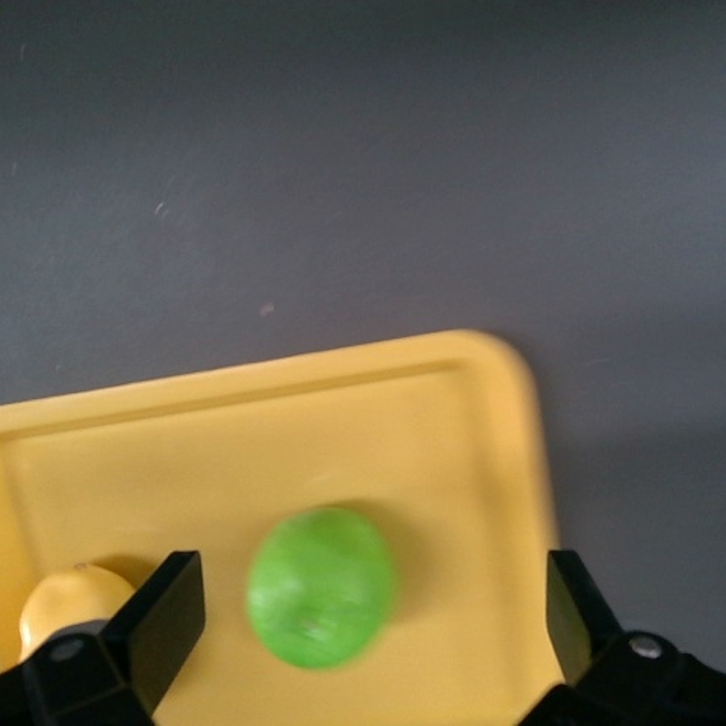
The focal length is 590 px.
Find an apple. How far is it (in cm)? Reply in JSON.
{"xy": [322, 586], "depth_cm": 27.5}
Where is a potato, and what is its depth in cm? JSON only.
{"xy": [67, 598], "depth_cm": 31.4}
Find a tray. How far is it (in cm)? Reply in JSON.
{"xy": [413, 409], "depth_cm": 32.4}
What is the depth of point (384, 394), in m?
0.324
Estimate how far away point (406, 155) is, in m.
0.306
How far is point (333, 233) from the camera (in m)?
0.314
